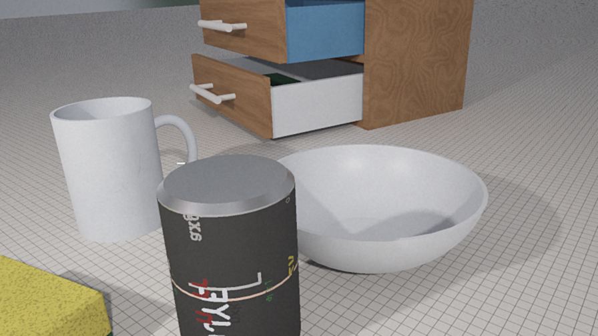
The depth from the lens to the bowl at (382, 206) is 42.1 centimetres.
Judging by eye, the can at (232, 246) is 21.7 centimetres from the camera.
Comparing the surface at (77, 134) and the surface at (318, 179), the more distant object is the surface at (318, 179).
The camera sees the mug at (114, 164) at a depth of 37.0 centimetres.
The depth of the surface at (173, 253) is 23.1 centimetres.
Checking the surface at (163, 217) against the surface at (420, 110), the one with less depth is the surface at (163, 217).
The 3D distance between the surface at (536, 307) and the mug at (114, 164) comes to 33.2 centimetres.
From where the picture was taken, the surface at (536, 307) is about 29.8 centimetres away.
